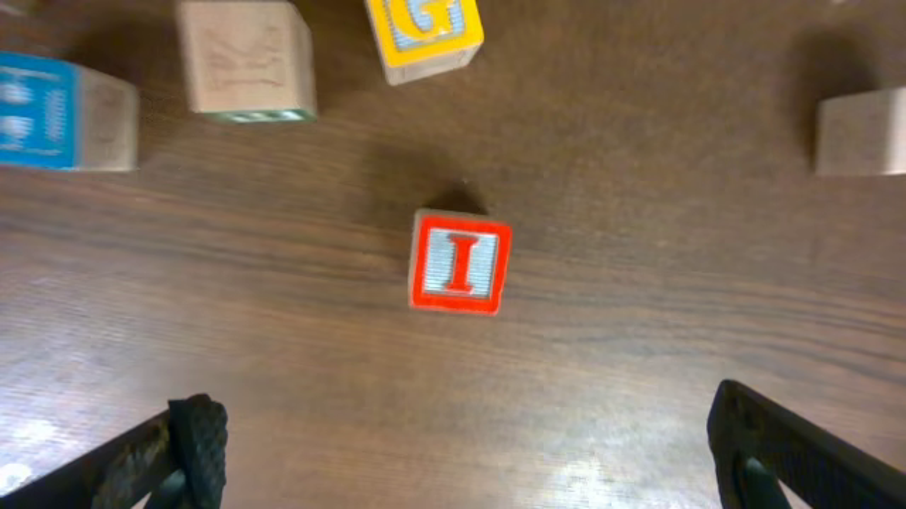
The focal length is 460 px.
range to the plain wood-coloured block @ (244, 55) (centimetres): 13.2
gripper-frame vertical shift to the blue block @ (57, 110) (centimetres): up by 5.2
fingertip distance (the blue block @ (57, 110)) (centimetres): 13.8
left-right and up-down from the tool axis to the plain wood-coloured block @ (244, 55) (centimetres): left by 6.0 and up by 6.6
